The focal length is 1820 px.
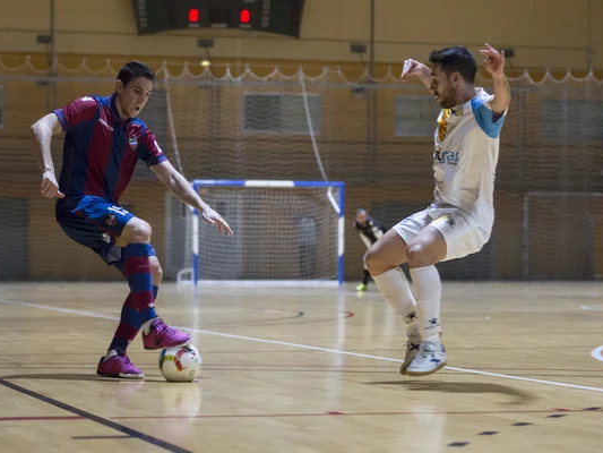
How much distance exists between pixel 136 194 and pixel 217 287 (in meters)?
6.89

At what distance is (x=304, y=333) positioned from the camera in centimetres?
1665

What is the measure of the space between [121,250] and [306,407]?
8.64 ft

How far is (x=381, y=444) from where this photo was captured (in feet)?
22.0

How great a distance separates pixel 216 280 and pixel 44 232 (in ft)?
16.9

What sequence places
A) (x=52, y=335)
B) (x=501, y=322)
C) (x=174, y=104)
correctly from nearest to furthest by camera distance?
(x=52, y=335), (x=501, y=322), (x=174, y=104)

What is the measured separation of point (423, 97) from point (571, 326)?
978 inches

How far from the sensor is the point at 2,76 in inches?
1512

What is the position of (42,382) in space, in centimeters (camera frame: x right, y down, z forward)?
(-142, 85, 999)

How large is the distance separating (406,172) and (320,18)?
4.18 metres

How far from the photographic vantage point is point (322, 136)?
4140 cm

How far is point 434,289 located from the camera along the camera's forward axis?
408 inches

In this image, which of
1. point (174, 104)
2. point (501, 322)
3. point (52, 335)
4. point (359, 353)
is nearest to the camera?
point (359, 353)

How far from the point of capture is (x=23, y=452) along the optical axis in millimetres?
6344

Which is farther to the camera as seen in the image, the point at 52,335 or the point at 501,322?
the point at 501,322

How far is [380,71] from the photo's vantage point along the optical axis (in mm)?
43748

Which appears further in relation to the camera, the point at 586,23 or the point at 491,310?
the point at 586,23

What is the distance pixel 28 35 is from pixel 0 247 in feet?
15.9

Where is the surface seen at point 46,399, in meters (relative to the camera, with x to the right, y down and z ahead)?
(-1.22, 0.83, 8.74)

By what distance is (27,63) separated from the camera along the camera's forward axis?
40.8 m

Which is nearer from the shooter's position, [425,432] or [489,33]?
[425,432]

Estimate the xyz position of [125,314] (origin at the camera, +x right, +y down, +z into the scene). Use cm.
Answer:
(-104, 52, 1076)

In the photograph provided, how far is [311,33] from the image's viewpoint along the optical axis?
141 feet
